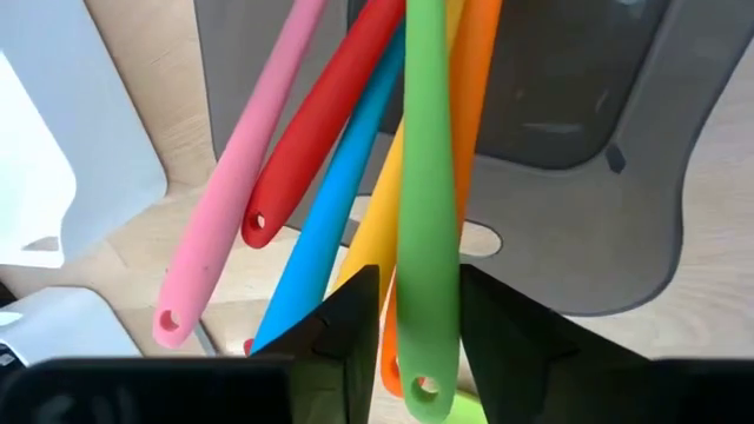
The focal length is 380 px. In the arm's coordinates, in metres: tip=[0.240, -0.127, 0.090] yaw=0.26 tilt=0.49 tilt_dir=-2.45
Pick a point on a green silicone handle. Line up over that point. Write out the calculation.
Green silicone handle: pixel (428, 233)
Going straight down, the gripper lands at: (415, 280)
Error right in the image ≈ 0.004 m
Error up in the image ≈ 0.018 m
Image right, in the arm's axes = (cos(yaw), sin(yaw)) = (cos(0.26), sin(0.26)) = (0.966, 0.257)
Image up, in the arm's axes = (-sin(yaw), cos(yaw)) = (-0.257, 0.966)
Move = error right · image right + error up · image up = 0.004 · (0.966, 0.257) + 0.018 · (-0.257, 0.966) = (-0.001, 0.018) m
New position = tip + move = (0.240, -0.127) + (-0.001, 0.018) = (0.239, -0.109) m
Length of the move = √((-0.001)² + 0.018²) = 0.018 m
Lined up before the move (within 0.02 m)? 0.018 < 0.02, so yes
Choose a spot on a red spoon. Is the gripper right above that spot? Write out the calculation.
Red spoon: pixel (310, 136)
Going straight down, the gripper lands at: (415, 280)
Error right in the image ≈ -0.045 m
Error up in the image ≈ 0.030 m
Image right, in the arm's axes = (cos(yaw), sin(yaw)) = (cos(0.26), sin(0.26)) = (0.966, 0.257)
Image up, in the arm's axes = (-sin(yaw), cos(yaw)) = (-0.257, 0.966)
Move = error right · image right + error up · image up = -0.045 · (0.966, 0.257) + 0.030 · (-0.257, 0.966) = (-0.051, 0.017) m
New position = tip + move = (0.240, -0.127) + (-0.051, 0.017) = (0.189, -0.110) m
Length of the move = √((-0.051)² + 0.017²) = 0.054 m
Lined up (within 0.02 m)? 0.054 ≥ 0.02, so no
